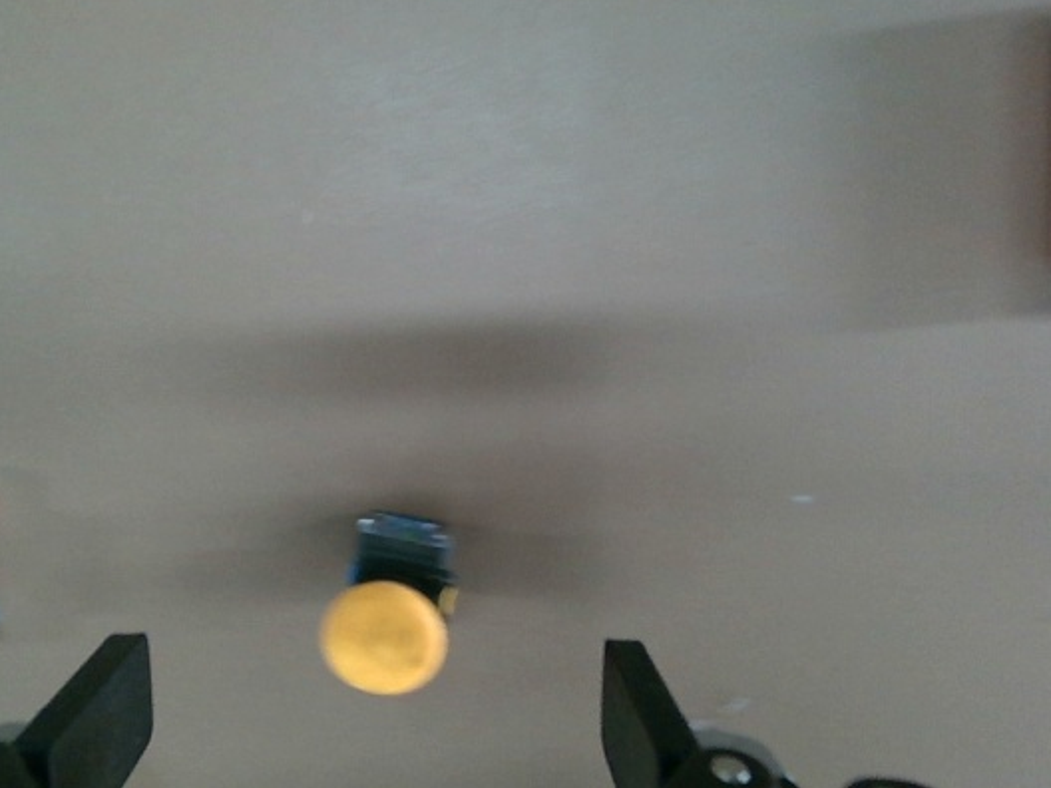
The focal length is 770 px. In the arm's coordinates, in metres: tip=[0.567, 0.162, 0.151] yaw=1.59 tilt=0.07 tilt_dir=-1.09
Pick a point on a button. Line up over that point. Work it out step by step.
Button: pixel (383, 637)
Spot straight below the gripper: (427, 469)
Error right in the picture ≈ -0.011 m
Error up in the picture ≈ -0.037 m
Picture right, in the arm's axes = (cos(yaw), sin(yaw)) = (cos(1.59), sin(1.59)) = (-0.019, 1.000)
Picture up, in the arm's axes = (-sin(yaw), cos(yaw)) = (-1.000, -0.019)
Move = error right * picture right + error up * picture up = -0.011 * (-0.019, 1.000) + (-0.037) * (-1.000, -0.019) = (0.037, -0.010) m
Goal = tip + move = (0.567, 0.162) + (0.037, -0.010) = (0.604, 0.152) m
Length of the move = sqrt(0.037^2 + (-0.010)^2) = 0.038 m
Lined up before moving (within 0.02 m)? 0.038 >= 0.02, so no
